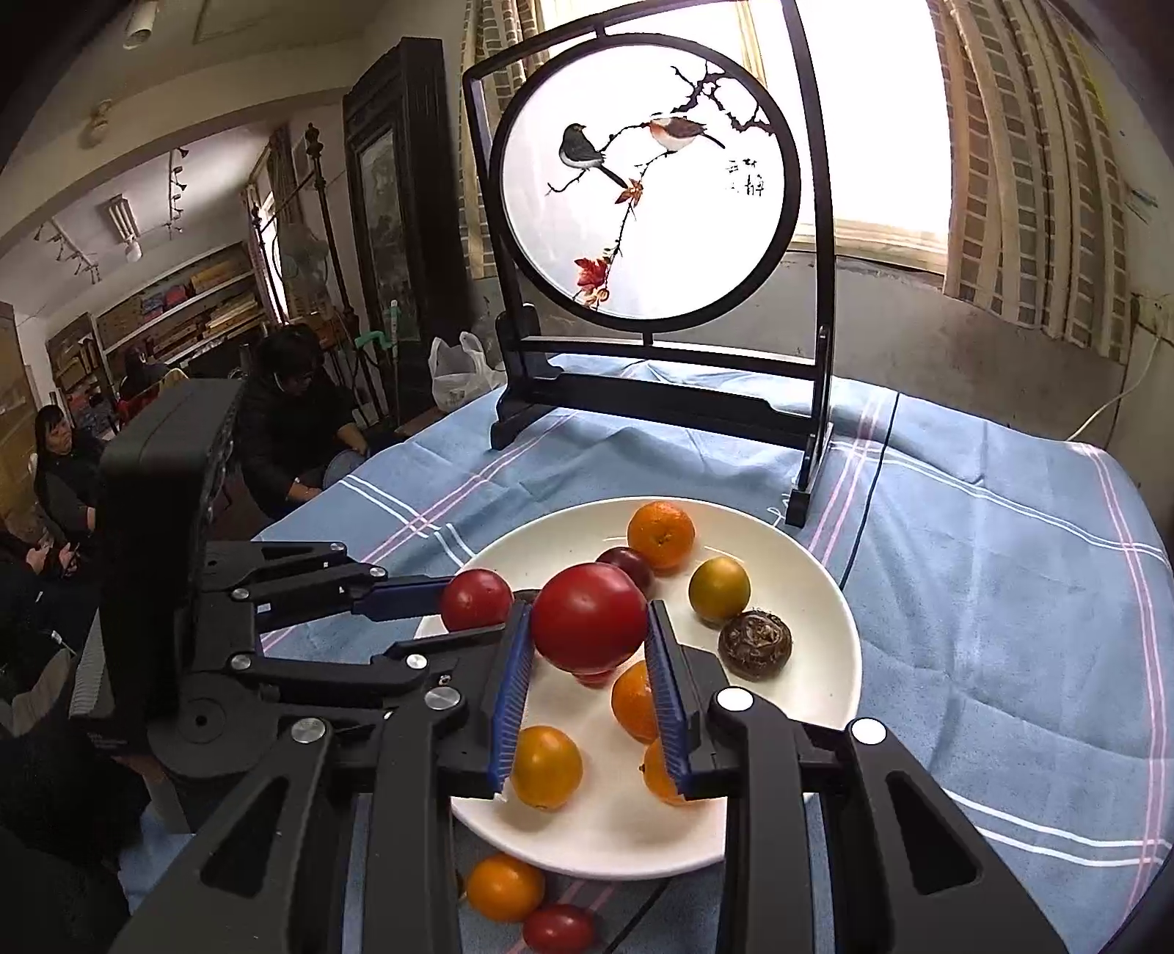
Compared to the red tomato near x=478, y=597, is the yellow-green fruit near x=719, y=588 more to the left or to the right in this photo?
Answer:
Right
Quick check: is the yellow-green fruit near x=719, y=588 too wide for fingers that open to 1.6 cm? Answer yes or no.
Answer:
Yes
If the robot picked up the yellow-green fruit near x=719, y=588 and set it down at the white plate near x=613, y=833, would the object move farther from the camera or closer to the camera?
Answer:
Closer
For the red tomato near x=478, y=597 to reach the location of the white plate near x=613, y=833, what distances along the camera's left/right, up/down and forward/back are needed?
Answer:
Right by 5.6 cm, down by 11.6 cm, back by 0.7 cm
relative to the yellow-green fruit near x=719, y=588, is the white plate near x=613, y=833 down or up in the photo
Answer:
Down
